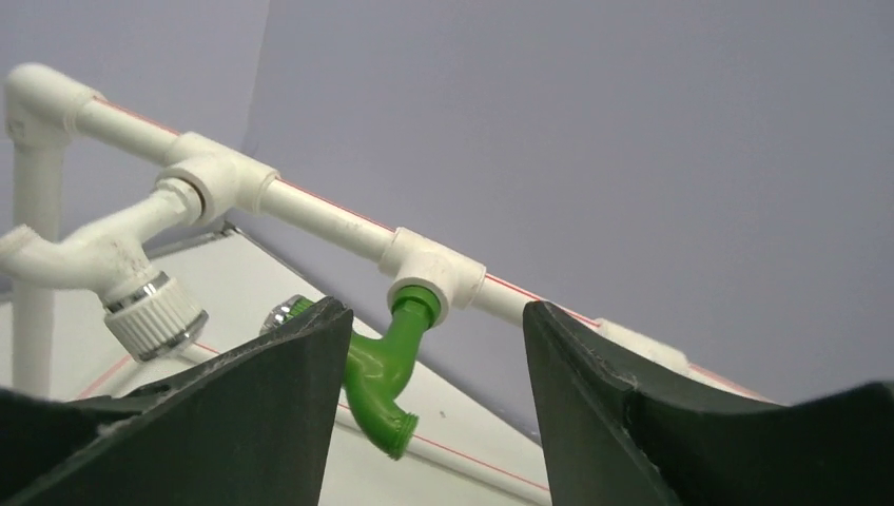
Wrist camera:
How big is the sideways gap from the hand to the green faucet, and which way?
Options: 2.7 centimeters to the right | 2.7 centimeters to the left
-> 2.7 centimeters to the left
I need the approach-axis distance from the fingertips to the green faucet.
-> 1.2 centimeters
